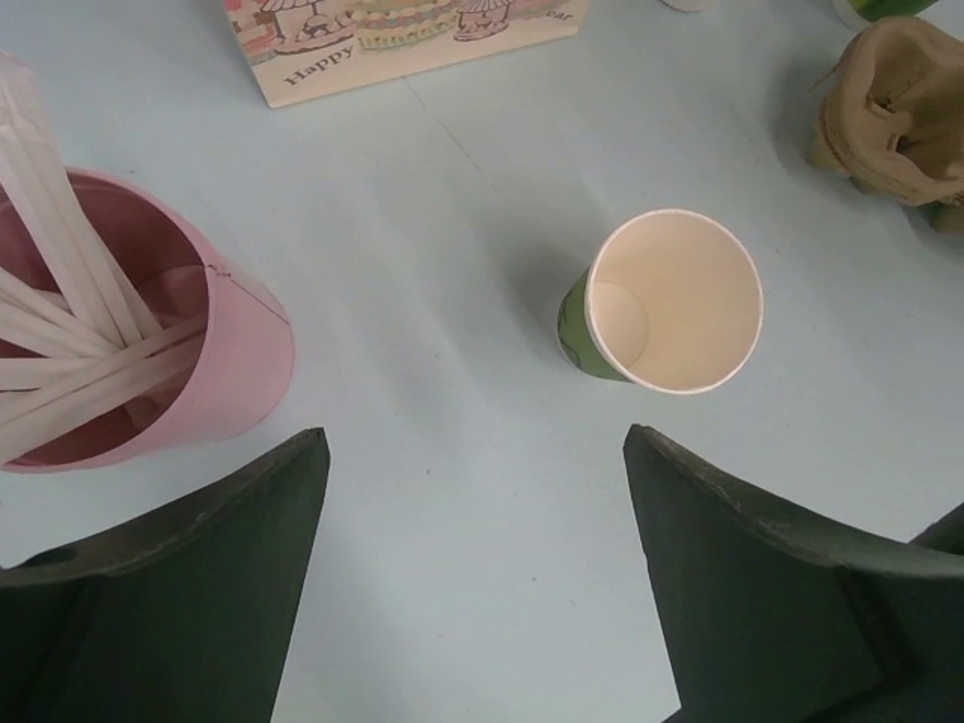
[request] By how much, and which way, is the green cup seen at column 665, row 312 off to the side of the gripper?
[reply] 11.2 centimetres right.
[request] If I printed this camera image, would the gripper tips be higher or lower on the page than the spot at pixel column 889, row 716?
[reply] Higher.
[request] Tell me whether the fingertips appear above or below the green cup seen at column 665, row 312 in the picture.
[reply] Below.
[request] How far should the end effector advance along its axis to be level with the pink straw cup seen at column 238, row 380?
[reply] 7.4 centimetres.
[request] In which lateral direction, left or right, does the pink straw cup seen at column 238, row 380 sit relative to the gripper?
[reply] Left.
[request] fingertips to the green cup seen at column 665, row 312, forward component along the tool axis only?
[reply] 17.3 centimetres.
